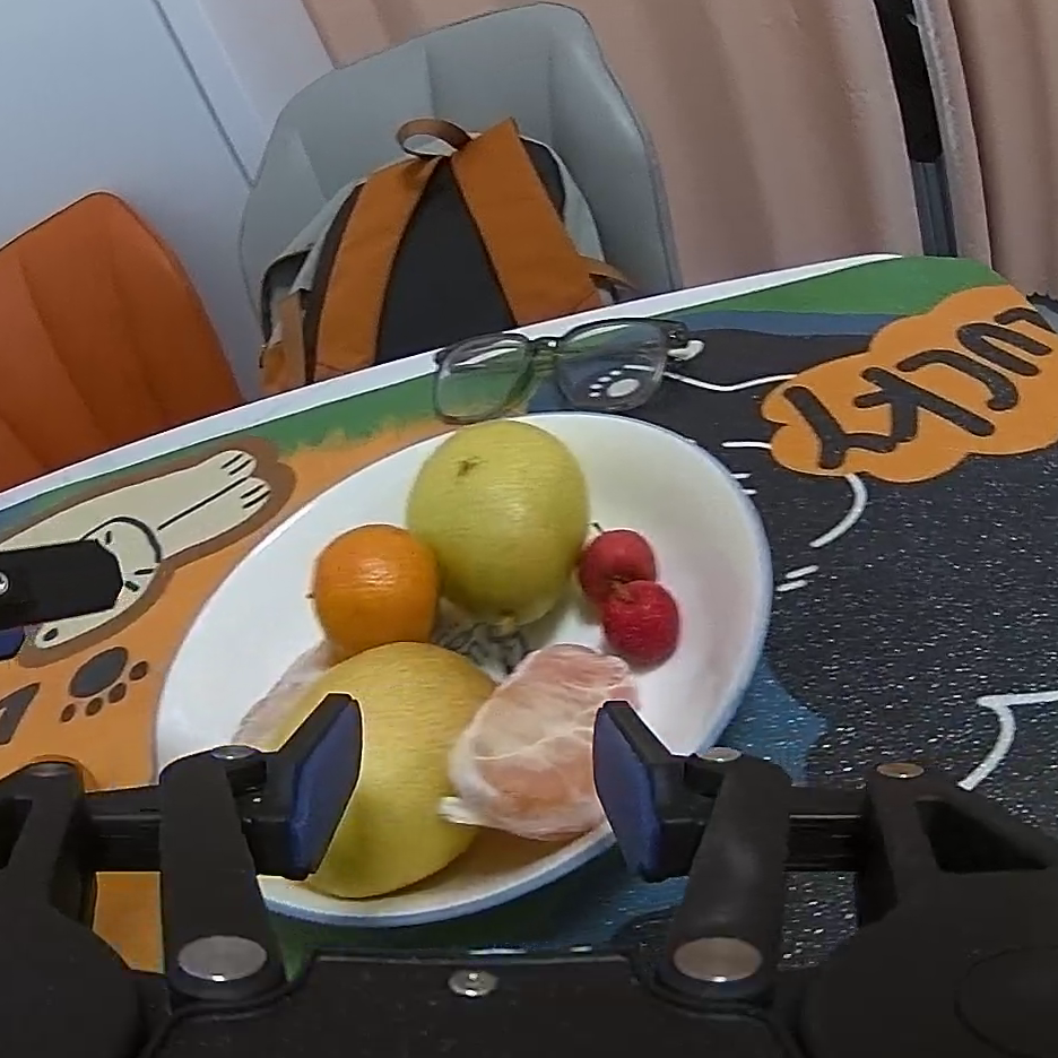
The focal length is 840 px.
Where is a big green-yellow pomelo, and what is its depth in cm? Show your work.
Position in the image: (500, 518)
Endpoints: (464, 612), (528, 424)
Size in pixels = √((528 - 464)² + (612 - 424)²) = 199 px
Real size ≈ 6.6 cm
Depth = focal length · real size / size in pixels = 840 · 6.6 / 199 = 27.9 cm
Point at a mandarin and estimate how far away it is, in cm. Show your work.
Position in the image: (374, 589)
Endpoints: (312, 601), (437, 575)
Size in pixels = √((437 - 312)² + (601 - 575)²) = 128 px
Real size ≈ 3.8 cm
Depth = focal length · real size / size in pixels = 840 · 3.8 / 128 = 24.9 cm
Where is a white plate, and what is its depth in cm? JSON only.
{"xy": [731, 491], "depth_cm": 24.9}
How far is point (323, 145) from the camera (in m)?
0.839
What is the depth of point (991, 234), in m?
1.350
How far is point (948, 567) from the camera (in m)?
0.241
